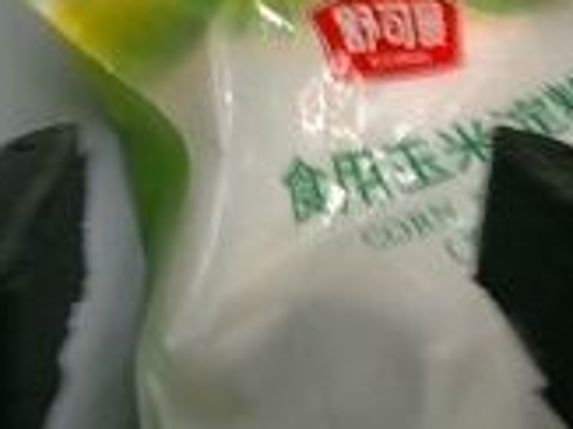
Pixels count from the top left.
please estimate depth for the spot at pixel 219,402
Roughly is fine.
10 cm.
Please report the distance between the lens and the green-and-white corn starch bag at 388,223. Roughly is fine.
11 cm.
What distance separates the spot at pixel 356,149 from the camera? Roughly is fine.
12 cm.
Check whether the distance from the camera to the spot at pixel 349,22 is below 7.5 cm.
No.
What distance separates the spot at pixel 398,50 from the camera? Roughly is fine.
13 cm.
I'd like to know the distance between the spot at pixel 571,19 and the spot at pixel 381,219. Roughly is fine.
7 cm.
